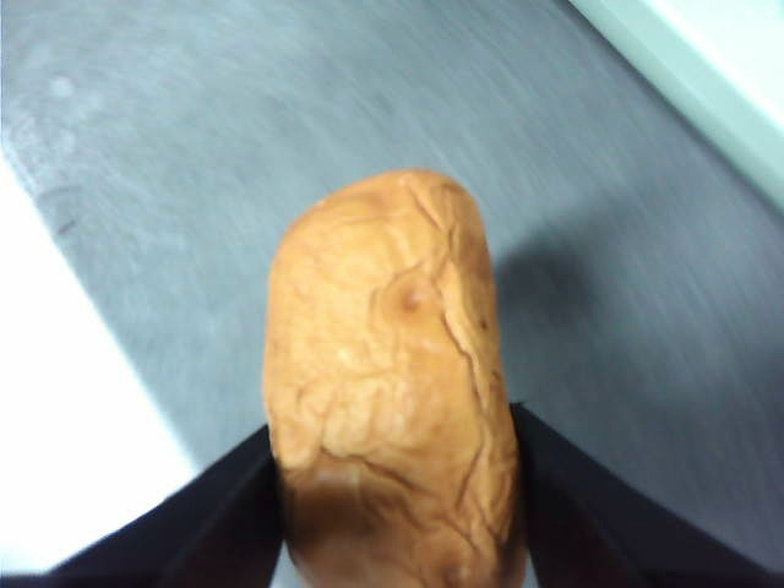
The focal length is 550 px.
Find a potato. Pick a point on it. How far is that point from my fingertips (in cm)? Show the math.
Where the fingertips would meet: pixel (406, 424), depth: about 12.3 cm
Potato: pixel (392, 381), depth: about 9.1 cm
Forward = object depth - fingertip depth = 9.1 - 12.3 = -3.2 cm
Right of the fingertips: about -0.3 cm
Down from the fingertips: about -1.5 cm
Straight-line distance = sqrt(forward^2 + right^2 + down^2) = sqrt((-3.2)^2 + (-0.3)^2 + (-1.5)^2) = 3.5 cm
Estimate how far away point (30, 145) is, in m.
0.24
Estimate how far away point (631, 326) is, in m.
0.18
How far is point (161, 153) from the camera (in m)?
0.23
